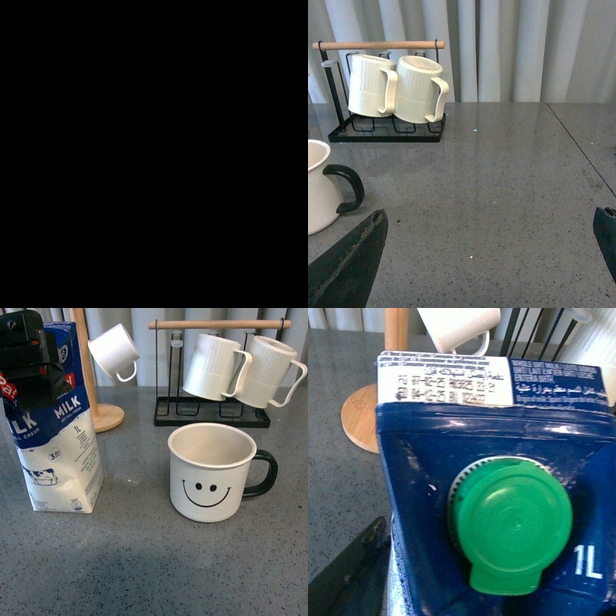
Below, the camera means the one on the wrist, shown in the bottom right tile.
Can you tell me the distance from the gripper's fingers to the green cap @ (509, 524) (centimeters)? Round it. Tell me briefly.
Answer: My estimate: 4 centimeters.
